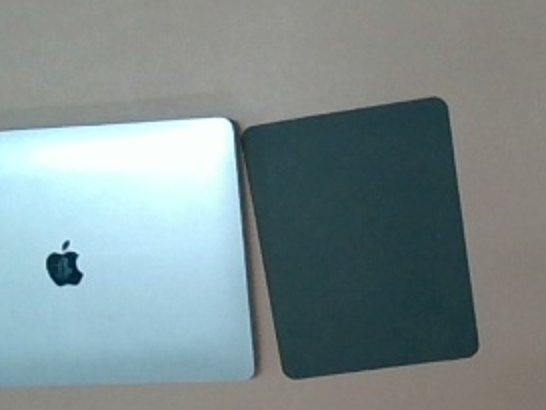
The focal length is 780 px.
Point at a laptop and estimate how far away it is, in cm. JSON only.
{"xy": [59, 257], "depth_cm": 63.1}
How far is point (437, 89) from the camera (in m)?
0.597
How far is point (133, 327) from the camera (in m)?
0.640
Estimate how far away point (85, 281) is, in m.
0.634
